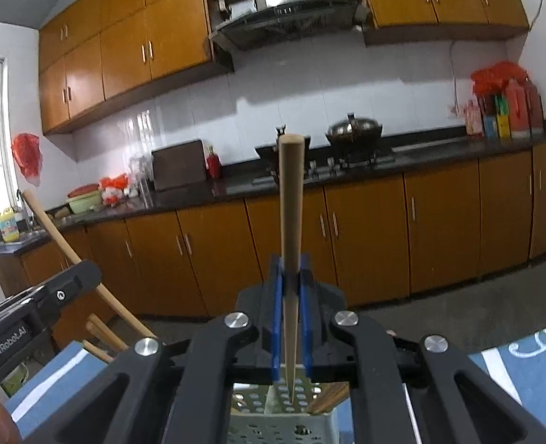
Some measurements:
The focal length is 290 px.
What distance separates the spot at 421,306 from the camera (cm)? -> 136.7
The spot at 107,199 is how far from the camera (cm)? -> 195.8
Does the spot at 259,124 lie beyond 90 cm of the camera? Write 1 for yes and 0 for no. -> 1
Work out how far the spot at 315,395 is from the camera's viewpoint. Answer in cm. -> 25.6
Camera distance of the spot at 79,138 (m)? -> 2.118
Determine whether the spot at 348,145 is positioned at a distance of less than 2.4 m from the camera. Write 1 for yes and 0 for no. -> 1
